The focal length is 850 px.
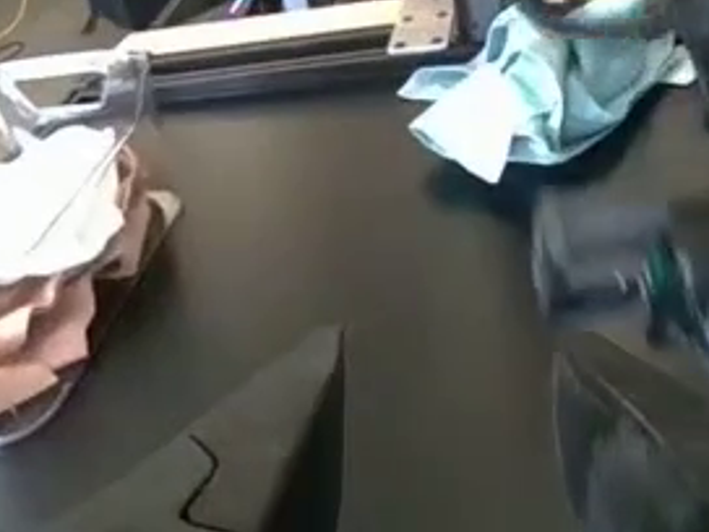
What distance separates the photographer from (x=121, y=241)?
523 mm

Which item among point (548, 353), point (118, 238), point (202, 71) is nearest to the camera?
point (548, 353)

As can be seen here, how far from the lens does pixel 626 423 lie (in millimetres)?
82

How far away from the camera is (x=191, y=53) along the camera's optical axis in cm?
80.0

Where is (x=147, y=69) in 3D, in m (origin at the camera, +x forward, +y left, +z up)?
(0.556, 0.137, 0.131)

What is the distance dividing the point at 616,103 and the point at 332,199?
0.196m

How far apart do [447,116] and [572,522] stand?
29.3 centimetres

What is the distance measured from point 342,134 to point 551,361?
287 millimetres

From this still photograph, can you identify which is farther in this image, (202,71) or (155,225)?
(202,71)

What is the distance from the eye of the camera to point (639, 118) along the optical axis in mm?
559

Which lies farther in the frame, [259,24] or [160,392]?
[259,24]

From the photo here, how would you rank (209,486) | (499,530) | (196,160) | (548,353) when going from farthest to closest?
(196,160)
(548,353)
(499,530)
(209,486)

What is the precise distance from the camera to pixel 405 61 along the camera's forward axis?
2.241ft

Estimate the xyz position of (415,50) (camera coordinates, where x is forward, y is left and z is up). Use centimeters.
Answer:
(68.2, -5.0, 17.6)

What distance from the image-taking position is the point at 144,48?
851 millimetres

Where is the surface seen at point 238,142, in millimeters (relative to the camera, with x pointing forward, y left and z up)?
(655, 89, 97)

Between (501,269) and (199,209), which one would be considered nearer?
(501,269)

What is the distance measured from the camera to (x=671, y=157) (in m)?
0.516

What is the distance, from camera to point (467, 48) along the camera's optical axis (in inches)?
26.33

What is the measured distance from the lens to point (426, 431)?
0.389 metres

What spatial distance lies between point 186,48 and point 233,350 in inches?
17.41

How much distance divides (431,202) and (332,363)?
44.7 centimetres
